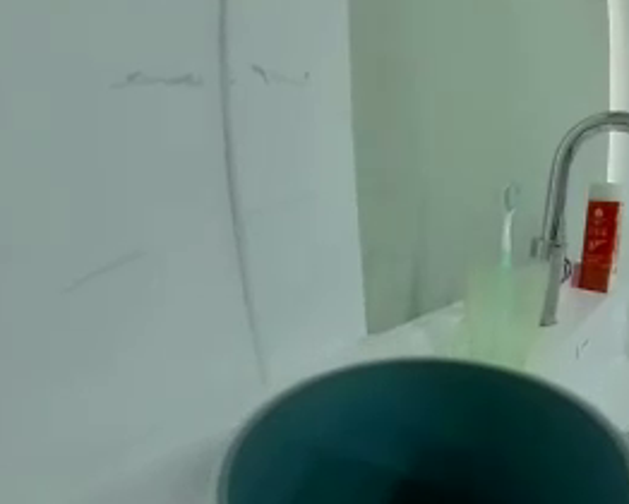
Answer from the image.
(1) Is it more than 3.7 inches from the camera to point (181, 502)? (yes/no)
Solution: Yes.
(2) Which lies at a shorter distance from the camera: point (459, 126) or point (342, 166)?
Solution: point (342, 166)
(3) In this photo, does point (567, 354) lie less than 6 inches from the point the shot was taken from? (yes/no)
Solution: No.
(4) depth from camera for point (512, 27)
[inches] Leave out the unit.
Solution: 27.6
